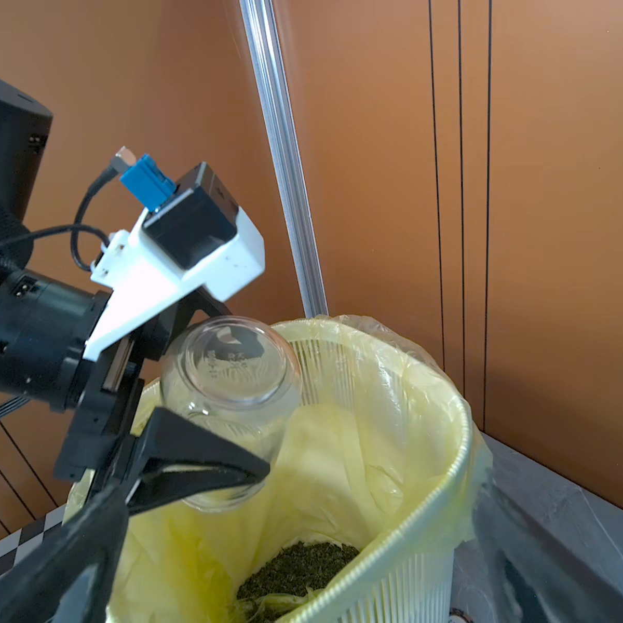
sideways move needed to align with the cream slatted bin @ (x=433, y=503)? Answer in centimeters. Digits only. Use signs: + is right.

+7

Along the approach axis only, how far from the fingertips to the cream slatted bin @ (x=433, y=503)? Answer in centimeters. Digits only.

6

